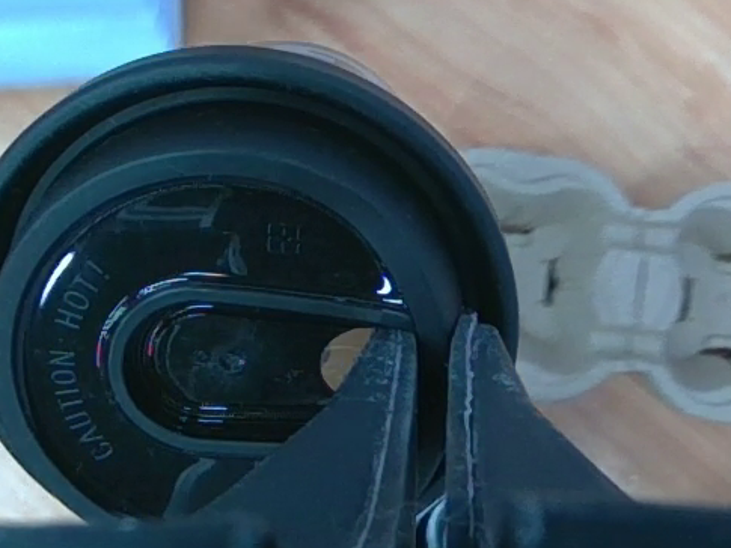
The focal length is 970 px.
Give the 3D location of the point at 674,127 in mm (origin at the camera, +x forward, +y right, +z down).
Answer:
(479, 156, -74)

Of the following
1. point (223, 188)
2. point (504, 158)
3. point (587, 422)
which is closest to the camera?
point (223, 188)

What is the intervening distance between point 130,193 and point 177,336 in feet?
0.08

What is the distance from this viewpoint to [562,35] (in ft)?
1.58

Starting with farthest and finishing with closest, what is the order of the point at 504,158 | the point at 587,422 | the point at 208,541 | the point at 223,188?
1. the point at 587,422
2. the point at 504,158
3. the point at 223,188
4. the point at 208,541

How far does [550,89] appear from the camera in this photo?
0.48 metres

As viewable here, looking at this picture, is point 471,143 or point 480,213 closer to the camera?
point 480,213

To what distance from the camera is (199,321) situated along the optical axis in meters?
0.15

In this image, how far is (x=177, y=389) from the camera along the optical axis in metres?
0.15

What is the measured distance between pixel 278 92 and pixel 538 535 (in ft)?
0.39

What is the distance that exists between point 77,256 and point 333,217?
0.04 meters

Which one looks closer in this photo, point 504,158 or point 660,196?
point 504,158

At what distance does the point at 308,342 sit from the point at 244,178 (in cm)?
2.8

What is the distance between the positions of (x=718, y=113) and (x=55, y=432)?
0.41 m

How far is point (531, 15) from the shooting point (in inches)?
18.97

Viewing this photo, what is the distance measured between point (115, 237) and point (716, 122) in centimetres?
40.4

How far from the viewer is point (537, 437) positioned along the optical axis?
9.7 cm

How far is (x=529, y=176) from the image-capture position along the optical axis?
0.41 m

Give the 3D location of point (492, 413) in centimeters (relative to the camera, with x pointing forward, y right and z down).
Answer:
(10.2, 1.3, 1.5)

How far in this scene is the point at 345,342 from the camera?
15.0 centimetres

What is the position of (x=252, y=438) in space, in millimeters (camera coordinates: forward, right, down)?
(154, -17, 25)

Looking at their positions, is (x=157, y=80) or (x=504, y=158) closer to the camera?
(x=157, y=80)

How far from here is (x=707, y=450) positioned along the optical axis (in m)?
0.47
